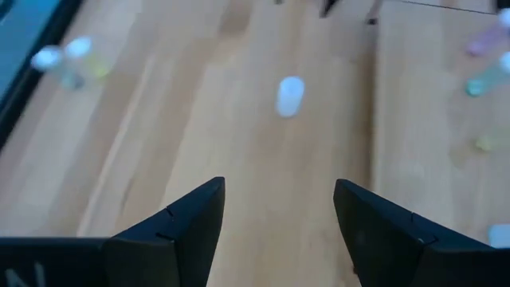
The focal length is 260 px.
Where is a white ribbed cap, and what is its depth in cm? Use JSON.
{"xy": [46, 59], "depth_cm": 33.3}
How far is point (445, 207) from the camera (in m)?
0.30
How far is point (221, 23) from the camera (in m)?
0.43
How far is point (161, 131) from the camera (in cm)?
37.2
